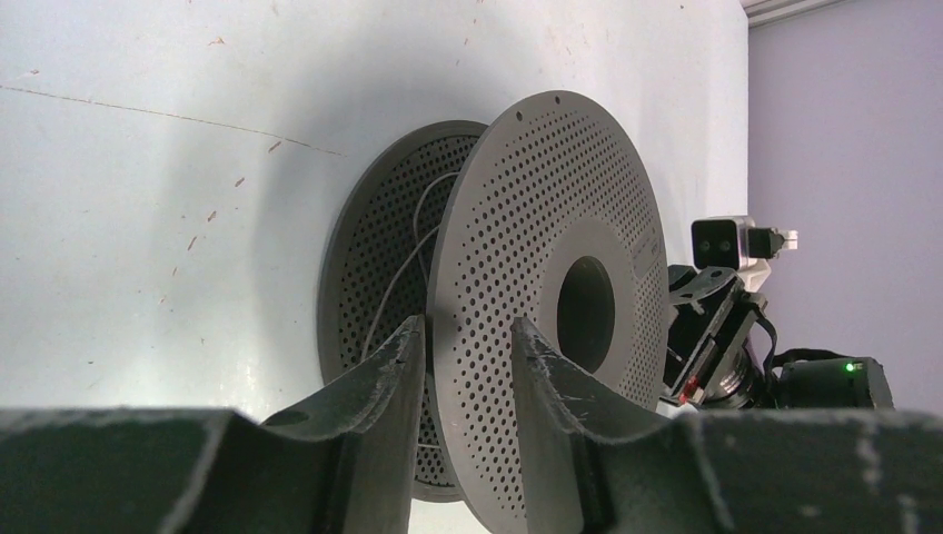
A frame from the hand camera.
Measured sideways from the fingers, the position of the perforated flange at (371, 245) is 4.2 cm to the left.
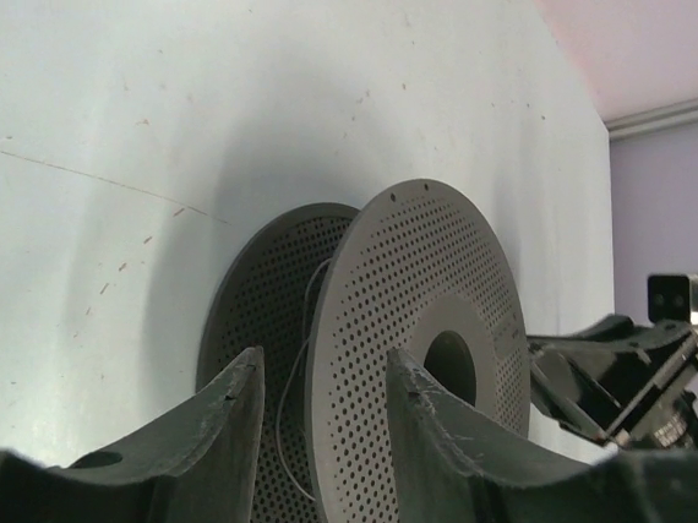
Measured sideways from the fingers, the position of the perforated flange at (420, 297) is 4.1 cm to the right.
